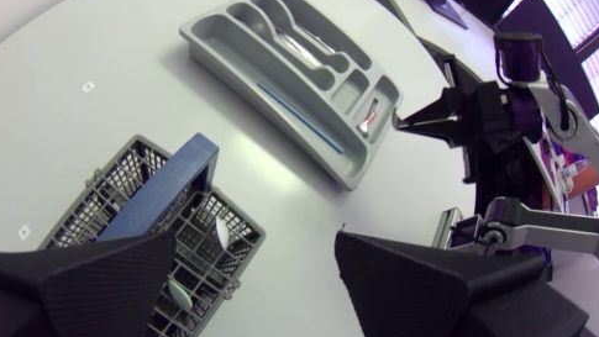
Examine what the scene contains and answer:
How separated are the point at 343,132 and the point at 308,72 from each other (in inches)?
5.08

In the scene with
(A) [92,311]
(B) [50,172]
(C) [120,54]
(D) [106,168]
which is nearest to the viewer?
(A) [92,311]

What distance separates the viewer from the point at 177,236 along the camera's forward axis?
0.205 m

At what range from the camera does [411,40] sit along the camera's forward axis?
762 mm

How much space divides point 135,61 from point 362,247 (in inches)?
17.29

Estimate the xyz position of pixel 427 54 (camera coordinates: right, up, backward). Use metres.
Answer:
(0.420, 0.351, -0.772)

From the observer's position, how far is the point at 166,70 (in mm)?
383

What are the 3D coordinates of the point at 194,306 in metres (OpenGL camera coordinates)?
(-0.084, -0.118, -0.203)

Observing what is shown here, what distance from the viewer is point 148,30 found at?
0.396m

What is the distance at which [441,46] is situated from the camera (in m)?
0.867

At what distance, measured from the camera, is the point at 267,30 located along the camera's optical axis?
18.06 inches

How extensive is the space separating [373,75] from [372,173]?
193 mm

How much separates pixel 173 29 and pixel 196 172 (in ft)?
1.350

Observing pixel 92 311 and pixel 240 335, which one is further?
pixel 240 335

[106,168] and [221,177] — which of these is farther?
[221,177]

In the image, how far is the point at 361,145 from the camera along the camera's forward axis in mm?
445

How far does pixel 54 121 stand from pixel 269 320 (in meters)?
0.407

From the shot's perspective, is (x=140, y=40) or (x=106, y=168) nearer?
(x=106, y=168)

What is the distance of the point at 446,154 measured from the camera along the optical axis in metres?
0.603

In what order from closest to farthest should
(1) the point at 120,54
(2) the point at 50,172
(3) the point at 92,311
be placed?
(3) the point at 92,311
(2) the point at 50,172
(1) the point at 120,54

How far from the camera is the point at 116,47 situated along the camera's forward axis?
36.0 centimetres

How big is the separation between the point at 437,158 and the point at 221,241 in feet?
1.782

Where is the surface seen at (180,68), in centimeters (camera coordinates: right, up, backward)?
(-18.4, 16.0, -39.5)
